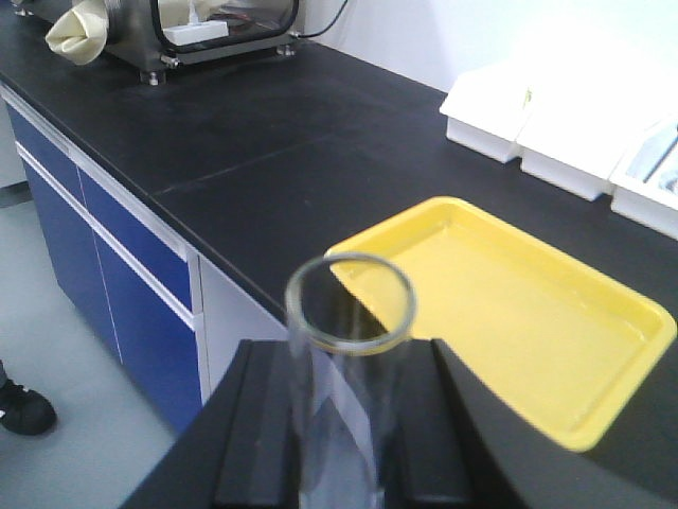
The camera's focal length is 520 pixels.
depth reading for the spot at 394,232 (inches):
27.2
far object the spot at 14,20 vs the spot at 438,455:
spot at 14,20
the spot at 138,444 distance from lens (inches):
50.5
farther from camera (the spot at 326,280 vs the spot at 219,284):
spot at 219,284
measured depth of the spot at 479,64 (inches):
45.1
point-to-point distance the spot at 219,284–the spot at 138,444 (inches):
26.9
